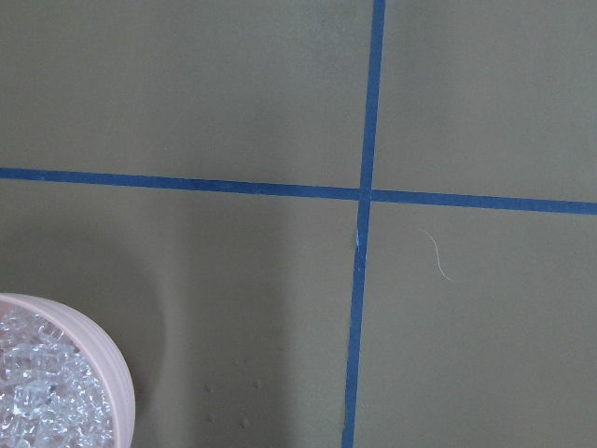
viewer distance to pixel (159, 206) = 384 millimetres
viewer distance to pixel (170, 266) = 384 millimetres
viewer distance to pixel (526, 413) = 366 millimetres
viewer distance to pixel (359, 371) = 375 millimetres
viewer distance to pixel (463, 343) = 369 millimetres
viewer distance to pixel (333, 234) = 374 millimetres
